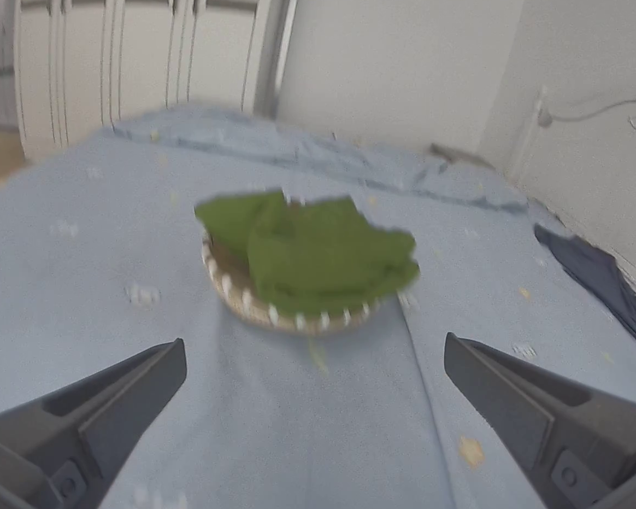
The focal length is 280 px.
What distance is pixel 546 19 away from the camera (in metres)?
1.049

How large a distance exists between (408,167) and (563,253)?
61.8cm

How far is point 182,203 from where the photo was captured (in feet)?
1.818

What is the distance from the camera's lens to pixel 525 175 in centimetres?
135.4

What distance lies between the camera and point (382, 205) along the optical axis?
77.3cm

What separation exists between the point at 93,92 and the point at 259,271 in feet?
5.413

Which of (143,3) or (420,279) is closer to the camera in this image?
(420,279)

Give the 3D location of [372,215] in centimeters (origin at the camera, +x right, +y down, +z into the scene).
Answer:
(13.8, -9.7, 70.8)

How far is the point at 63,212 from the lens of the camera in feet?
1.394

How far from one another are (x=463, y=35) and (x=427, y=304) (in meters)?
1.926

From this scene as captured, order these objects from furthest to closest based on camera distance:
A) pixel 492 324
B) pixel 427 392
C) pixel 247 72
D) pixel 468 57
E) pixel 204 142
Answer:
1. pixel 468 57
2. pixel 247 72
3. pixel 204 142
4. pixel 492 324
5. pixel 427 392

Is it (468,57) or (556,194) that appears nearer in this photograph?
(556,194)

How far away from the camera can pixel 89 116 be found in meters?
1.173

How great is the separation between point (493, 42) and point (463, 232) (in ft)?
5.597

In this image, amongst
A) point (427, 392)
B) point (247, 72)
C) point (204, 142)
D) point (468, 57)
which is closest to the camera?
point (427, 392)

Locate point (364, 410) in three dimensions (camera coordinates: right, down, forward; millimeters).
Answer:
(52, 178, 306)

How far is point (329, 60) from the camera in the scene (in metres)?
1.510

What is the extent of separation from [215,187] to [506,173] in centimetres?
168.9

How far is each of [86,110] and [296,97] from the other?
4.216 ft

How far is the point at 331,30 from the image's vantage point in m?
1.394

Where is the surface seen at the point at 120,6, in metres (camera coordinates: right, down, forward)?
(-0.971, -1.139, 0.851)

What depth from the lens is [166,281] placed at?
384mm

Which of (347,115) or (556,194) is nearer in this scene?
(556,194)
